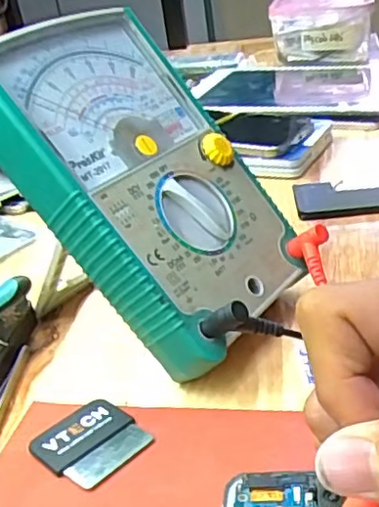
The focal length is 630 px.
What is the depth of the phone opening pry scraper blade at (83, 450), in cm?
26.6
